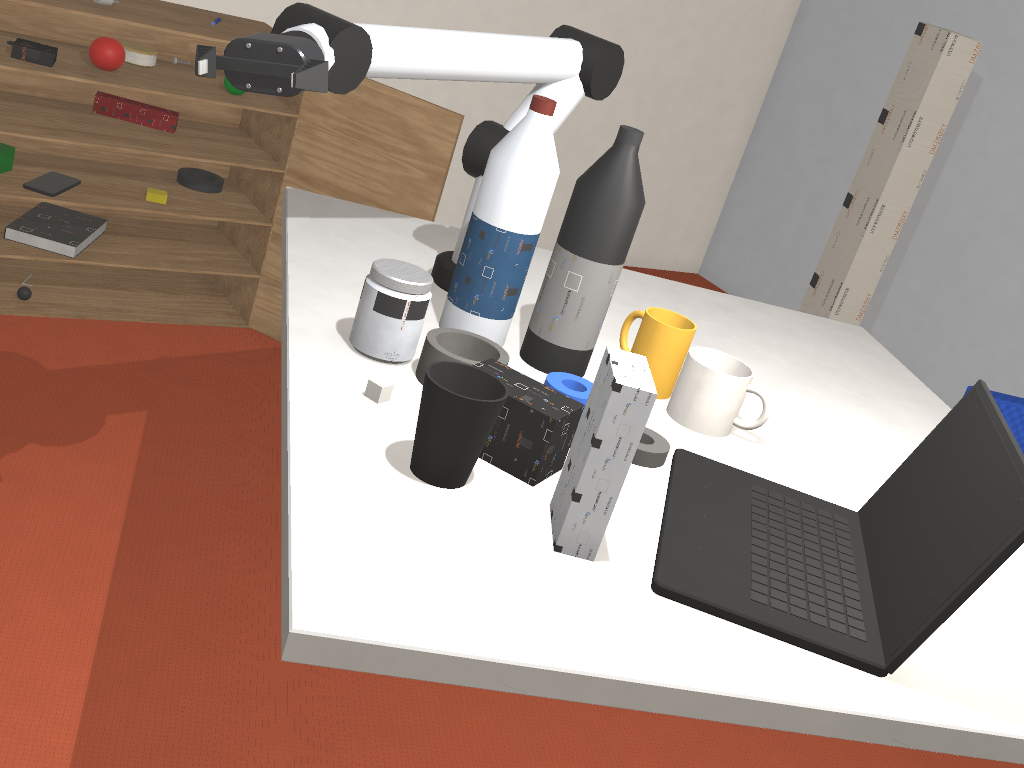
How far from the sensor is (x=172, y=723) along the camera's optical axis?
1.71m

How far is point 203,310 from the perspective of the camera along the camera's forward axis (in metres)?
3.02

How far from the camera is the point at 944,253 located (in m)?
3.92

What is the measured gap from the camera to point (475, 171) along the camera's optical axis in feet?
5.46

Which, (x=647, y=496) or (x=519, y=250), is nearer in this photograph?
(x=647, y=496)

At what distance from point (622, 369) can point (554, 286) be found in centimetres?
42.0

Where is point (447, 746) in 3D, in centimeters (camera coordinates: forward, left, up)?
(183.6, 9.6, -54.0)

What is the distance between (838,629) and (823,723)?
0.392 feet

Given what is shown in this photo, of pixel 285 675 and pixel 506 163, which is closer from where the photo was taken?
pixel 506 163

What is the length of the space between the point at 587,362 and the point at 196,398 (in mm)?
1301

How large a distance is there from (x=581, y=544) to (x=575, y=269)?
45.5cm

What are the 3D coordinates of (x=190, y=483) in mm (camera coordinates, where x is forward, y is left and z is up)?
(2289, 597, -185)

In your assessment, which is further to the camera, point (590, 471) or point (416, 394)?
point (416, 394)

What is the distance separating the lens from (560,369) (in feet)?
5.01

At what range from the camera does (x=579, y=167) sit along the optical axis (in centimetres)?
426.7

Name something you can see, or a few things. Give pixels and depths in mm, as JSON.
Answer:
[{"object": "bottle", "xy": [587, 260], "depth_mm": 1474}, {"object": "jar", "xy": [391, 311], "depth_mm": 1377}]

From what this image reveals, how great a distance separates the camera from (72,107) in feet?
9.22

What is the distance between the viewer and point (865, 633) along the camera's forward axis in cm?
113.8
